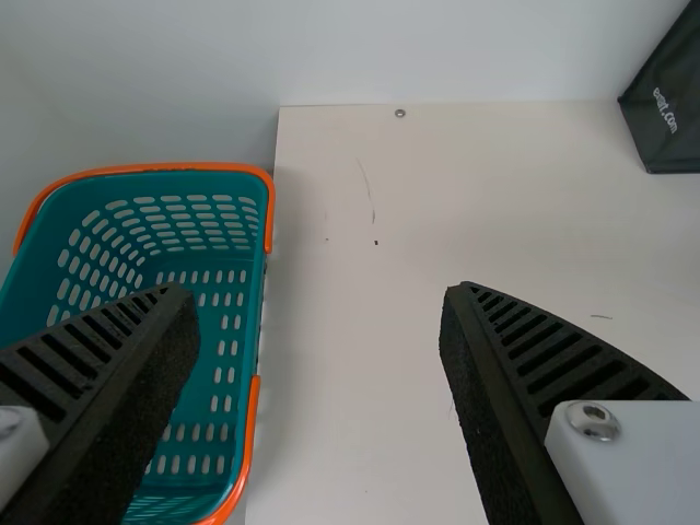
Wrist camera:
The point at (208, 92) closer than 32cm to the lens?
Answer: no
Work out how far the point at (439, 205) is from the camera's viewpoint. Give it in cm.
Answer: Looks like 52.6cm.
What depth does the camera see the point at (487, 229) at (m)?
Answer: Maybe 0.508m.
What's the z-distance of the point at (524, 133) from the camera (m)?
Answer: I'd say 0.575m.
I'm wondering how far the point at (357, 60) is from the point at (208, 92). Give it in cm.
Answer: Close to 20.9cm.
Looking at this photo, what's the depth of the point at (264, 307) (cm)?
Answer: Roughly 47.1cm.
